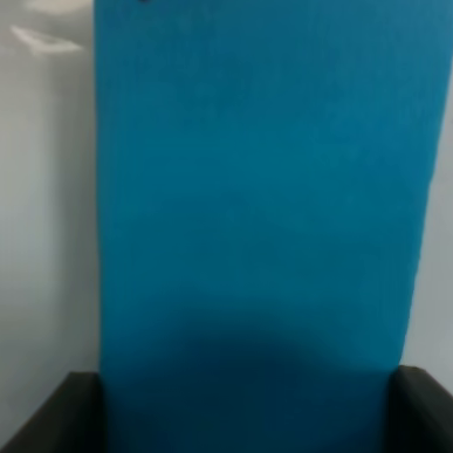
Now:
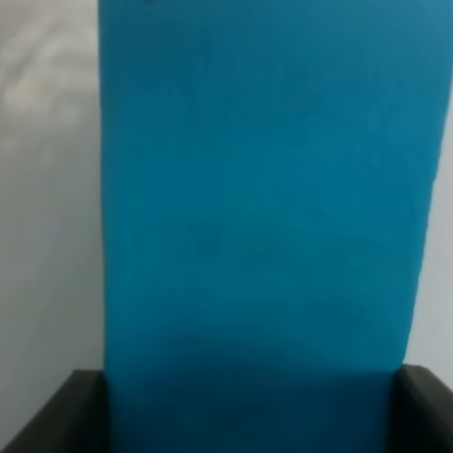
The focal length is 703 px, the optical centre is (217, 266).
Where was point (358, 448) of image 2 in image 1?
moved
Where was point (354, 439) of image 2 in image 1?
moved
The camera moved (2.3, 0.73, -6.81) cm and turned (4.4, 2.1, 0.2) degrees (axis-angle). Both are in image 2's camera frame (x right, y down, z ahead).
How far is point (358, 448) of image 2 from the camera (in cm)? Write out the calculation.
In image 1: it moved, so can't triangulate
Depth by eye ~ 11.3 cm
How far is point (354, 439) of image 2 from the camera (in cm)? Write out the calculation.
In image 1: it moved, so can't triangulate
Depth by eye ~ 11.3 cm
